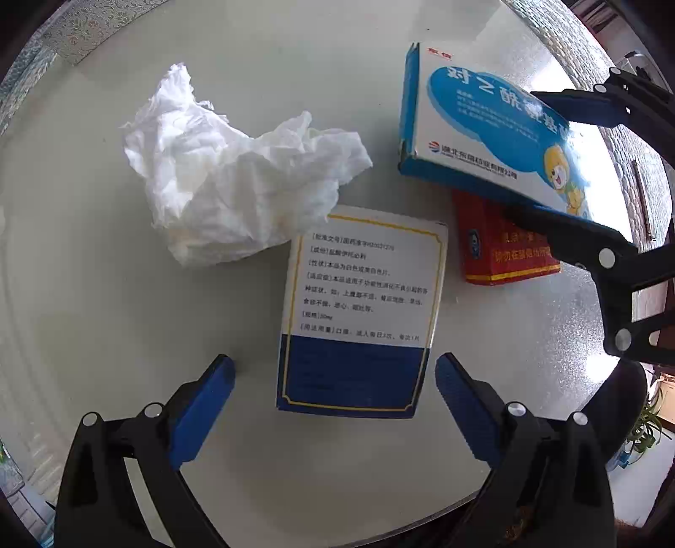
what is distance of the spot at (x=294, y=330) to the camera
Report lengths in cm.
Roughly 9.1 cm from the viewpoint.
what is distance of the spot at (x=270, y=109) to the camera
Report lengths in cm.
Roughly 9.7 cm from the viewpoint.
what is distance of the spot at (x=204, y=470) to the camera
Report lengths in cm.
Roughly 10.7 cm from the viewpoint.
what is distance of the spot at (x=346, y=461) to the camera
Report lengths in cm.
Roughly 11.2 cm from the viewpoint.
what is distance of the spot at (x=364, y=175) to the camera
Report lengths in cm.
Roughly 10.2 cm from the viewpoint.
